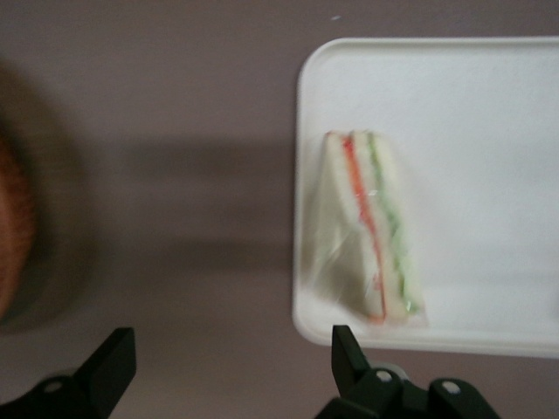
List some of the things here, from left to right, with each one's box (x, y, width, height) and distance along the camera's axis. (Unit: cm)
brown wooden bowl: [0, 136, 35, 182]; 28.1 cm
white tray: [293, 38, 266, 319]; 27.1 cm
wrapped sandwich: [311, 132, 113, 191]; 28.9 cm

